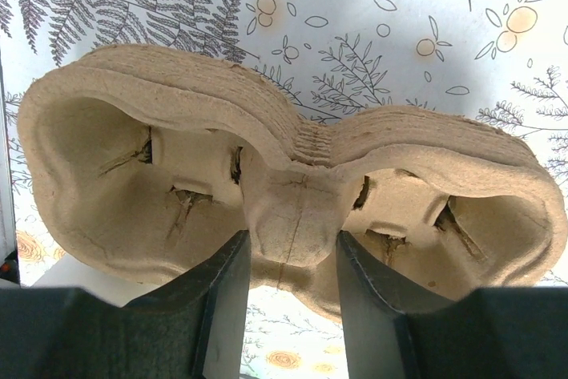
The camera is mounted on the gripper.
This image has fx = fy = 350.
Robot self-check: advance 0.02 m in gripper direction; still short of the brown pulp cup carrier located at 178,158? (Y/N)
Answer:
Y
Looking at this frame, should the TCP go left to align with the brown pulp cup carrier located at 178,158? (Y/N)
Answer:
Y
